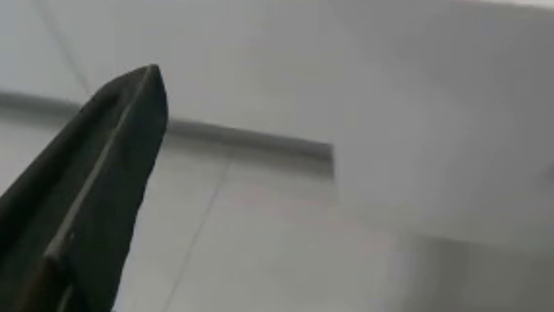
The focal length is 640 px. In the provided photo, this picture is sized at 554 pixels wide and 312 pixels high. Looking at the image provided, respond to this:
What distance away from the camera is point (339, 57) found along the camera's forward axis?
0.987 ft

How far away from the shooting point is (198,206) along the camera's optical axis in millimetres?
731

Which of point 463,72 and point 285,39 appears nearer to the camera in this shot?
point 463,72

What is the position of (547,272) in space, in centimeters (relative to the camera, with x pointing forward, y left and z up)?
(62.4, -27.5, -11.9)

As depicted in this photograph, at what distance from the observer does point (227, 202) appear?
28.64 inches

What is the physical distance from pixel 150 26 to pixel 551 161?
42.6 cm

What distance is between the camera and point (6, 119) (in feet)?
2.757

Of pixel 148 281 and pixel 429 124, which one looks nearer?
pixel 429 124

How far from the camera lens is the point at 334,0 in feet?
0.903

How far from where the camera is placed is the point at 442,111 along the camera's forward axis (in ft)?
1.009

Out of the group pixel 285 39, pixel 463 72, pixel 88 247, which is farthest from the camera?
pixel 285 39

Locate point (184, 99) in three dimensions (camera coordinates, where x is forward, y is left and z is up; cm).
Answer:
(70.4, 10.1, 6.3)

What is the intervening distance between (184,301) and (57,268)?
0.598 metres

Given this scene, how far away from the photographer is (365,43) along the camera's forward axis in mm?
289

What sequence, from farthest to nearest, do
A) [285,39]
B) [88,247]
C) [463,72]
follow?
[285,39]
[463,72]
[88,247]

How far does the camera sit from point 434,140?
12.86 inches

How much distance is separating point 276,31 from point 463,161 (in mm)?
287

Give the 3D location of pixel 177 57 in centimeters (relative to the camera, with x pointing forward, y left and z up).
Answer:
(64.4, 10.1, 10.1)

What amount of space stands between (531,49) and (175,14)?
40.2 centimetres

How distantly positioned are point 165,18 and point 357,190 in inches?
12.18

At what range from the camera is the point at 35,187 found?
0.310 ft

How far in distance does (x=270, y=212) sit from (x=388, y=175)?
0.362 m

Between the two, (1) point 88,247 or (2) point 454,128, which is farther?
(2) point 454,128
